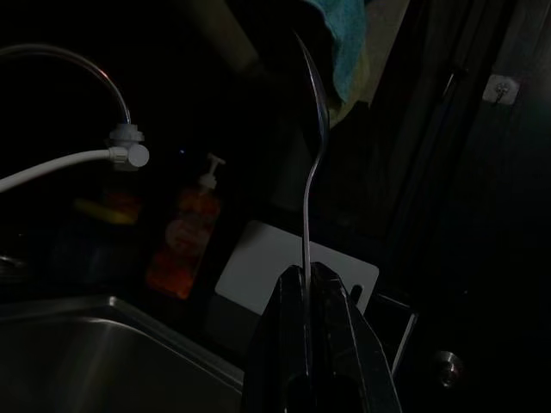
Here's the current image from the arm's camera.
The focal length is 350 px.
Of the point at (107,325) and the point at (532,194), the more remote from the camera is the point at (532,194).
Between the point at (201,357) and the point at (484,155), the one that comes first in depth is the point at (201,357).
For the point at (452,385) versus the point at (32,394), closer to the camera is the point at (32,394).
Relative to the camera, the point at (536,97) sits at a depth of 677 millimetres.
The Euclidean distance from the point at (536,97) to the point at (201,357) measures 773 millimetres.
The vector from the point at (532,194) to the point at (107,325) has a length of 776 millimetres.
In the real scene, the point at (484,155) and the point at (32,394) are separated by 832 millimetres, point to point.
